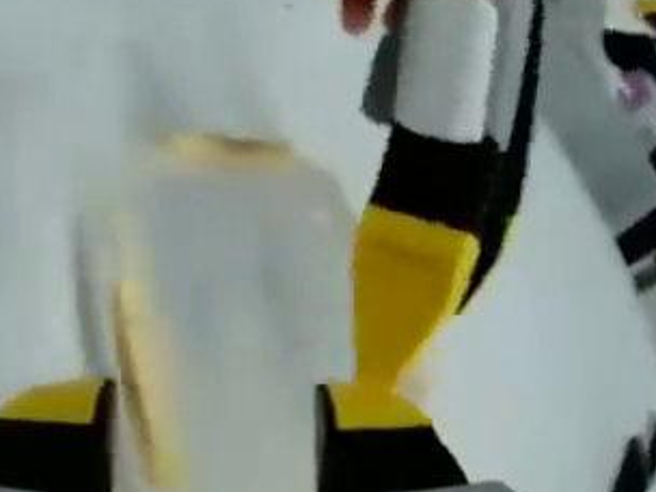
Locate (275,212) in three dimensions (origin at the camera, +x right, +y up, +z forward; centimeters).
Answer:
(-3.1, 2.0, 27.0)

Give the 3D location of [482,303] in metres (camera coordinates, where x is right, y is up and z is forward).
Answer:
(0.129, -0.049, 0.365)

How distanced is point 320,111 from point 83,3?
0.658ft

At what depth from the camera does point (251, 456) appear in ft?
0.63

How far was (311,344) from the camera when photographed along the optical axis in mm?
241

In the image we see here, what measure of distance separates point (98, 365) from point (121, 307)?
29 millimetres

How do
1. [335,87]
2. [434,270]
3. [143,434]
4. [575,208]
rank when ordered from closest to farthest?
[434,270], [143,434], [335,87], [575,208]

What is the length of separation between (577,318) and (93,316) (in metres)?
0.51

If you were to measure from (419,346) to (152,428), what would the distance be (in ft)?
0.38

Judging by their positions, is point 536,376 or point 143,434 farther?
point 536,376

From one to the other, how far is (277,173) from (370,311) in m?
0.19

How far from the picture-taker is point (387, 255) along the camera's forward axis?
0.358 ft

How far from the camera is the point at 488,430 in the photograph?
0.984ft

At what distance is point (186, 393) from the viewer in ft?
0.61

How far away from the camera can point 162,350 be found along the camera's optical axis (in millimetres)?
189

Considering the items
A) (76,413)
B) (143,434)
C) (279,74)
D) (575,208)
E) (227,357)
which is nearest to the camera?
(76,413)

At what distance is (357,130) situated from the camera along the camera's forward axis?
372mm

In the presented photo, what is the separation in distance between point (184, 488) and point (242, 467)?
1.14 inches

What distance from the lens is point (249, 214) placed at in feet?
0.84

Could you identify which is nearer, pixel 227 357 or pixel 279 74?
pixel 227 357

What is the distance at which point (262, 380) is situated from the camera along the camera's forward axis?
21.3 centimetres

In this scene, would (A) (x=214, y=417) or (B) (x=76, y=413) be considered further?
(A) (x=214, y=417)

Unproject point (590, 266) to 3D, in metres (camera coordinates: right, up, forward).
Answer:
(0.399, -0.043, 0.610)
